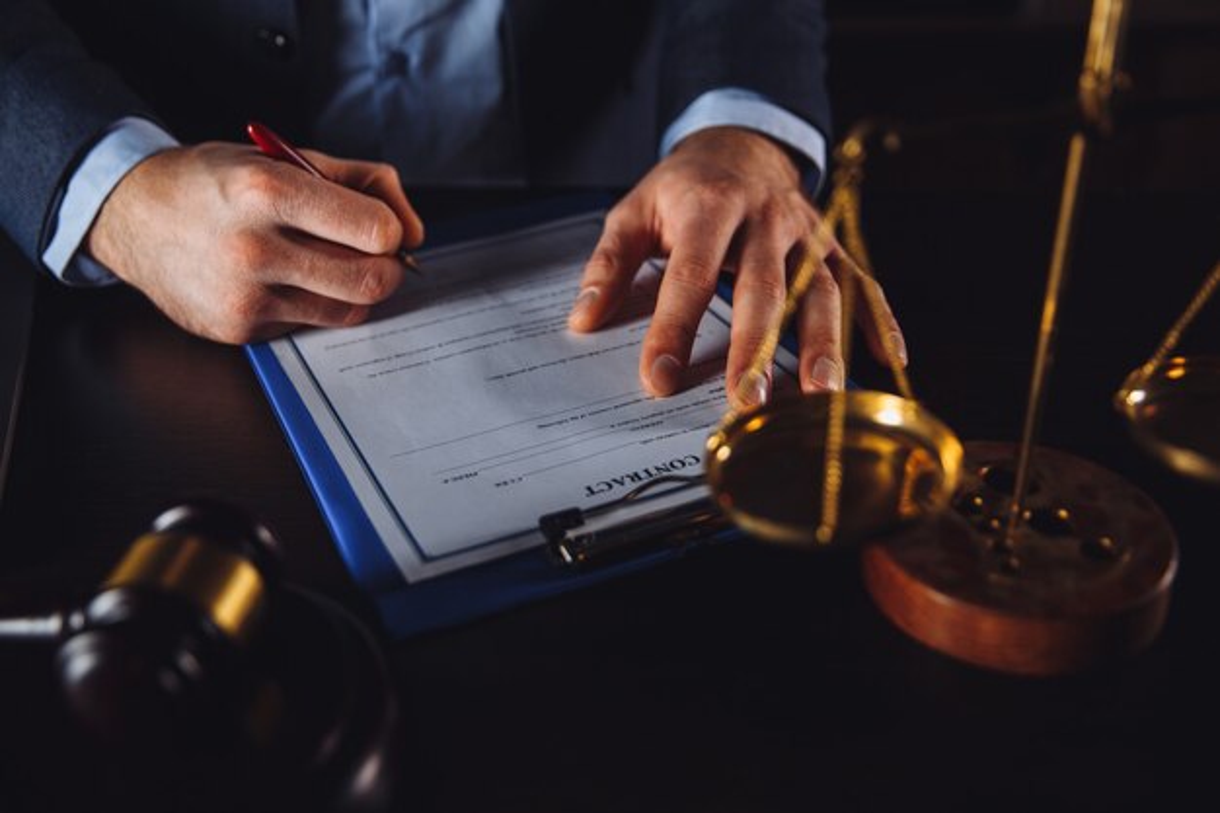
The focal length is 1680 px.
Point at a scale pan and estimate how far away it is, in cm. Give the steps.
Position in the image: (796, 466)
Endpoints: (708, 474), (961, 459)
Apparent size = √((961 − 708)² + (474 − 459)²) = 253 px
Real size ≈ 9.0 cm
Distance = focal length × real size ÷ apparent size = 1680 × 9.0 ÷ 253 = 59.8 cm
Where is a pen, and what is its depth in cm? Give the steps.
Position in the image: (301, 162)
Endpoints: (248, 123), (418, 266)
Apparent size = √((418 − 248)² + (266 − 123)²) = 222 px
Real size ≈ 11.6 cm
Distance = focal length × real size ÷ apparent size = 1680 × 11.6 ÷ 222 = 87.8 cm
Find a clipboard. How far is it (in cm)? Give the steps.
Position in the image: (509, 574)
Endpoints: (287, 437), (731, 535)
Apparent size = √((731 − 287)² + (535 − 437)²) = 455 px
Real size ≈ 18.6 cm
Distance = focal length × real size ÷ apparent size = 1680 × 18.6 ÷ 455 = 68.7 cm
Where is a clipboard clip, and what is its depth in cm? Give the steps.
Position in the image: (634, 529)
Endpoints: (548, 542), (716, 507)
Apparent size = √((716 − 548)² + (542 − 507)²) = 172 px
Real size ≈ 7.0 cm
Distance = focal length × real size ÷ apparent size = 1680 × 7.0 ÷ 172 = 68.4 cm
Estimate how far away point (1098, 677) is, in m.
0.629
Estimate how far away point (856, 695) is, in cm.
62.6
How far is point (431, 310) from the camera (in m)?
0.888
